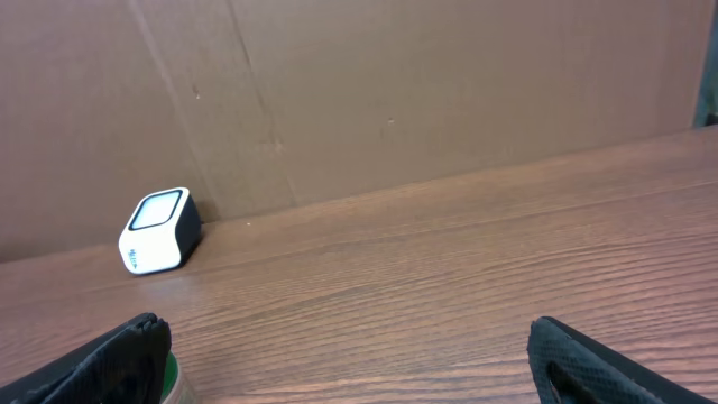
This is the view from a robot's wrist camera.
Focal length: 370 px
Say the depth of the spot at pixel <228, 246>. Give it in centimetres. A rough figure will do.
roughly 58 cm
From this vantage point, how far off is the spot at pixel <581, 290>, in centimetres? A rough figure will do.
roughly 34 cm
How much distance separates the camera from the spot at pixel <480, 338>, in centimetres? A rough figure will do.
roughly 31 cm
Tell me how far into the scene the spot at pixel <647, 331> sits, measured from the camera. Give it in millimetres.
roughly 283 mm
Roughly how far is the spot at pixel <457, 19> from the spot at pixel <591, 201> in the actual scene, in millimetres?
roughly 313 mm
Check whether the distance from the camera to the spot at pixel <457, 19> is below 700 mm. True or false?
true
